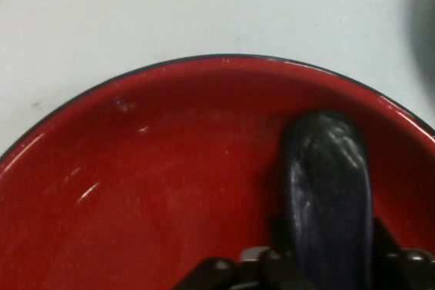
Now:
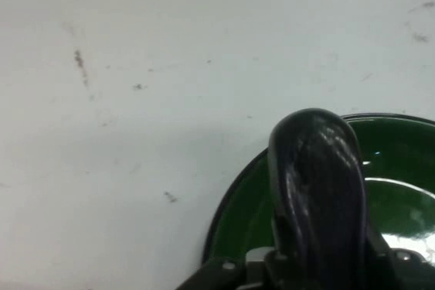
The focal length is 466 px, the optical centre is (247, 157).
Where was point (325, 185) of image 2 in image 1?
moved
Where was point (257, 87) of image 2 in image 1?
out of view
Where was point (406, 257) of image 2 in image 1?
on the gripper
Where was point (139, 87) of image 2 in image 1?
out of view
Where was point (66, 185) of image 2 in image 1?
out of view
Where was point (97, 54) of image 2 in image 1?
out of view
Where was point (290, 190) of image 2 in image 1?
moved
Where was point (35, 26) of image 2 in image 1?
out of view
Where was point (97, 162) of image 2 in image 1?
out of view
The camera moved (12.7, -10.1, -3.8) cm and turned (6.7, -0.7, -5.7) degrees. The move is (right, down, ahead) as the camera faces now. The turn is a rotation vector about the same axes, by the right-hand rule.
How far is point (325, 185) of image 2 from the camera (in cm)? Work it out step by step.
In image 1: it moved, so can't triangulate
Estimated depth: about 16.0 cm
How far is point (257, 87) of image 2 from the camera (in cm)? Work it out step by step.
In image 1: out of view, so can't triangulate
Estimated depth: about 34.9 cm
